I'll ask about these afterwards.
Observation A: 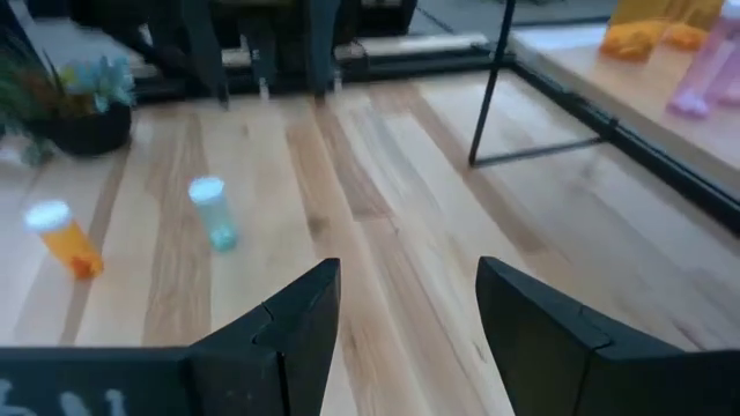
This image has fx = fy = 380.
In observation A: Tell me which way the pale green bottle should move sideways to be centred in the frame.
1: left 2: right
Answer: 2
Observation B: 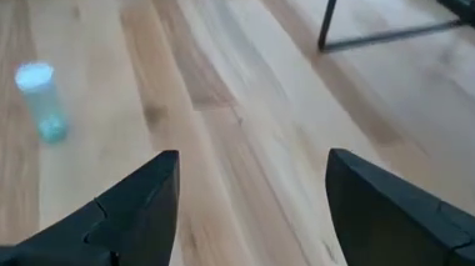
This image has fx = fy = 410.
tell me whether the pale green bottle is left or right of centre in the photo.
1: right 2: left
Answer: 2
